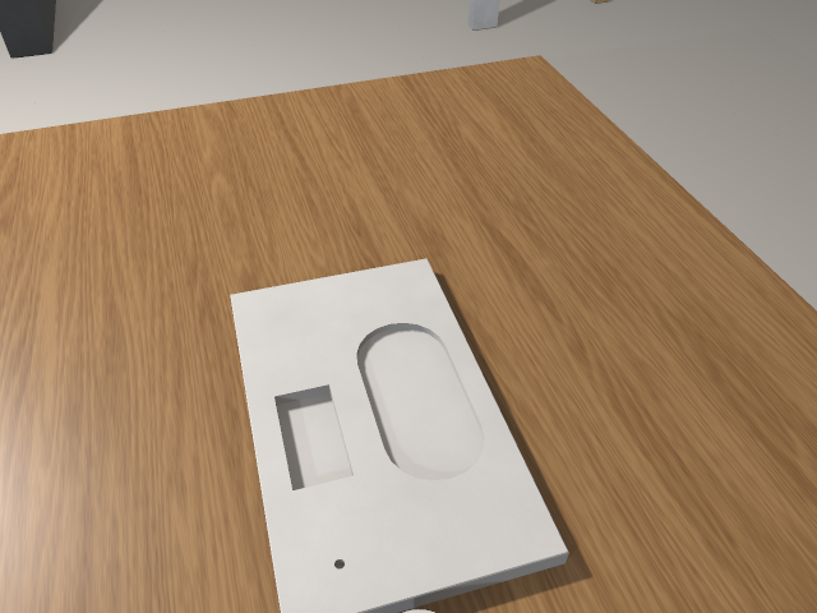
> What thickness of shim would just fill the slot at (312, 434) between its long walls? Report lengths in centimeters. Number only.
3
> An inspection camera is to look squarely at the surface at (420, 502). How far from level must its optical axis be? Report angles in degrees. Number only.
90
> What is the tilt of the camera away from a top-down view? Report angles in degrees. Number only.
46
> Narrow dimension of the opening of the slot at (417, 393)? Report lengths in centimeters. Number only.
5
